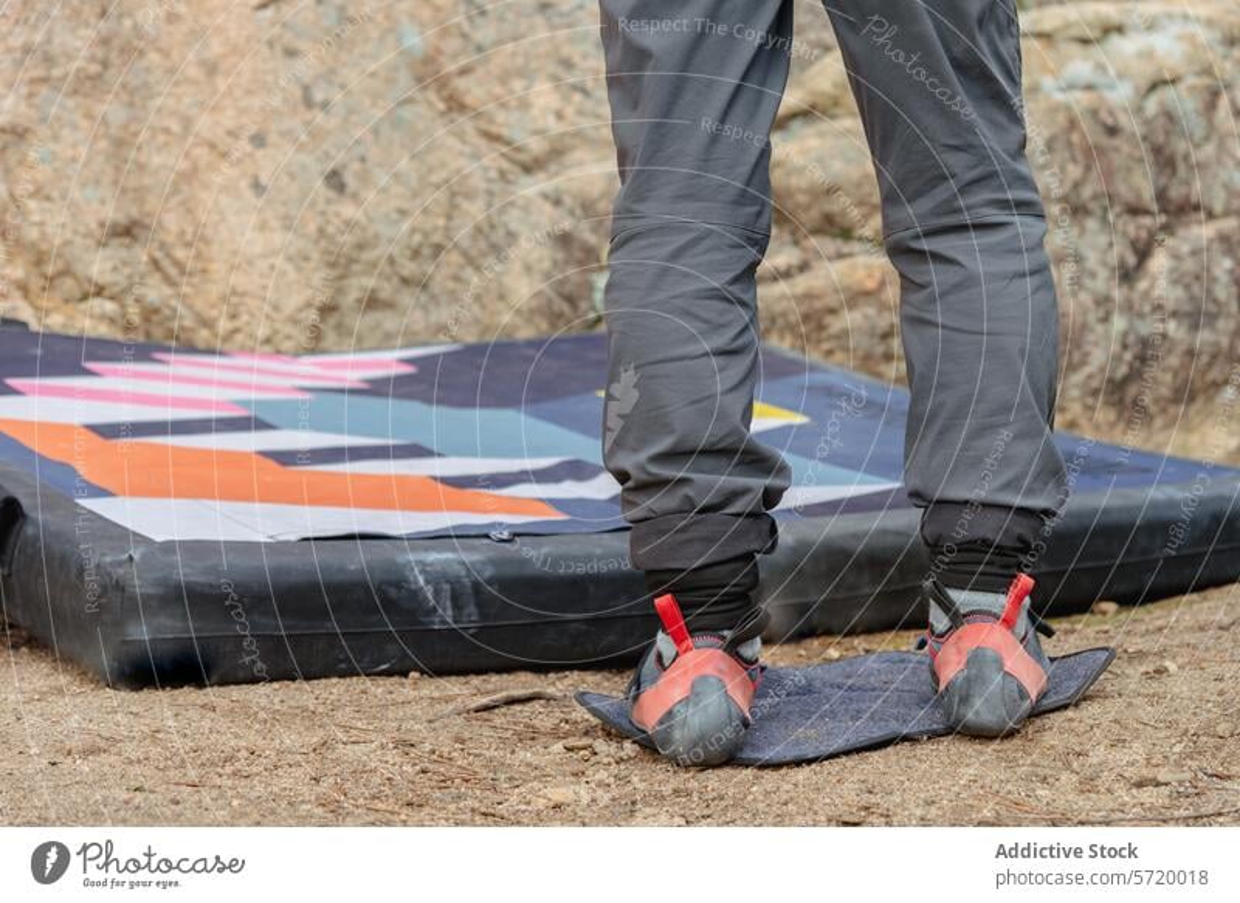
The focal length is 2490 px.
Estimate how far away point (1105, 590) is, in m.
2.808
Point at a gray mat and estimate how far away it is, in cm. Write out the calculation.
Position in the image: (856, 705)
Edge pixels: (586, 710), (1098, 677)
Apparent span = √((1098 − 586)² + (710 − 677)²) = 513 px
True span ≈ 44.0 cm
Distance = focal length × true span / apparent span = 2490 × 44.0 / 513 = 213.6 cm
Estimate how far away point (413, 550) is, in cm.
240.7
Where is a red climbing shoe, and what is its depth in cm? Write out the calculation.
Position in the image: (695, 690)
Edge pixels: (675, 598), (699, 765)
Apparent span = √((699 − 675)² + (765 − 598)²) = 169 px
True span ≈ 13.8 cm
Distance = focal length × true span / apparent span = 2490 × 13.8 / 169 = 203.3 cm
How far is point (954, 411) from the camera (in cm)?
208.3
